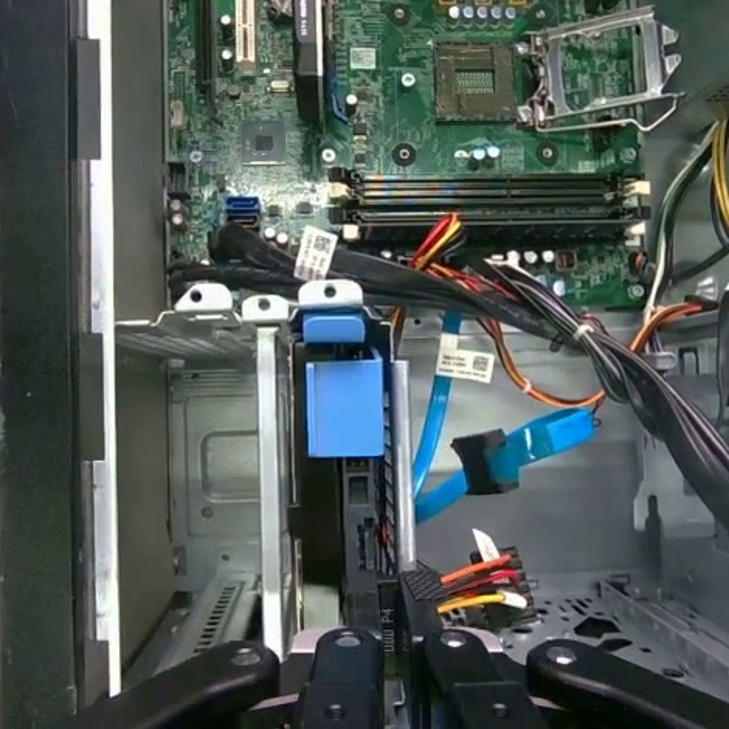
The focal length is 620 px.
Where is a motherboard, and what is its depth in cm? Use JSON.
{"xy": [362, 112], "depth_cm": 31.4}
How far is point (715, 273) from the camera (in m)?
0.325
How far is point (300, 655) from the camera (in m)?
0.113
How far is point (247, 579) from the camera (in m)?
0.304
